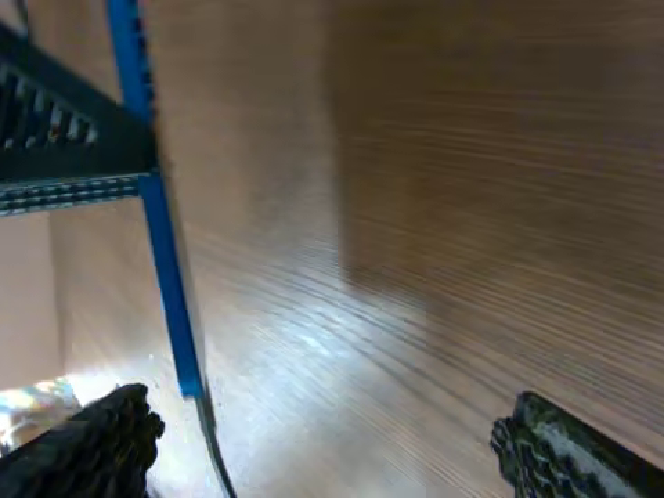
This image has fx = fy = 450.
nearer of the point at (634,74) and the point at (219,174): point at (634,74)
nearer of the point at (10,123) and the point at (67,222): point at (10,123)
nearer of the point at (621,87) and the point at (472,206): point at (621,87)
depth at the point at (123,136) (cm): 13.8
